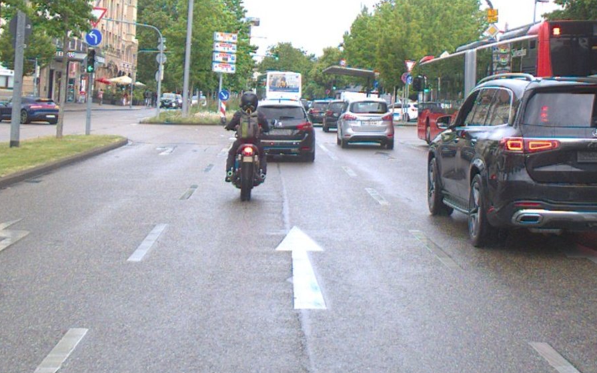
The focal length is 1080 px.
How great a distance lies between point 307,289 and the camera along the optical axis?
9127mm

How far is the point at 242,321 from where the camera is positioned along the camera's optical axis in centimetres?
774

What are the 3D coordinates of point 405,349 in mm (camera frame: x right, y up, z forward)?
(688, -993, 7001)

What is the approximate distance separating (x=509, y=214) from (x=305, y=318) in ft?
11.8

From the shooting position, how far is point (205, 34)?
6407cm

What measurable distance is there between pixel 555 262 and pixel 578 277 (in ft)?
2.99

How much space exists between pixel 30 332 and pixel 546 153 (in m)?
5.44

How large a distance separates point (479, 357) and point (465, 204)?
21.6 ft

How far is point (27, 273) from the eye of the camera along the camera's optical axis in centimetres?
942

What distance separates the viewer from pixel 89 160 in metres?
25.3

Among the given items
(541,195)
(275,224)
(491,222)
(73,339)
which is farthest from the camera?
(275,224)

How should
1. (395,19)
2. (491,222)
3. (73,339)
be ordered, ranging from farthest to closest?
(395,19) > (491,222) > (73,339)

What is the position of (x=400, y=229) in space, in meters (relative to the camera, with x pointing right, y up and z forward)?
(1.22, -0.49, 13.01)

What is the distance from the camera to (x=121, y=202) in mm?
15750

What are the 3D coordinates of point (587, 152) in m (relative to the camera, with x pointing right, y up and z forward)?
(2.81, 0.32, 10.50)

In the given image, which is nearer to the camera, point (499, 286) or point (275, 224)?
point (499, 286)

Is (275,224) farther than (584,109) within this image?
Yes

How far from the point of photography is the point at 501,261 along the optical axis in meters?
10.8

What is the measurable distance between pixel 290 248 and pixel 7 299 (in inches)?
146

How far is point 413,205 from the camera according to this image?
52.8 ft

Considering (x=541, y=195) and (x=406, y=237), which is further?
(x=406, y=237)

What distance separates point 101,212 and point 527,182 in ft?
20.7

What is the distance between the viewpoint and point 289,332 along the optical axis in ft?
24.2
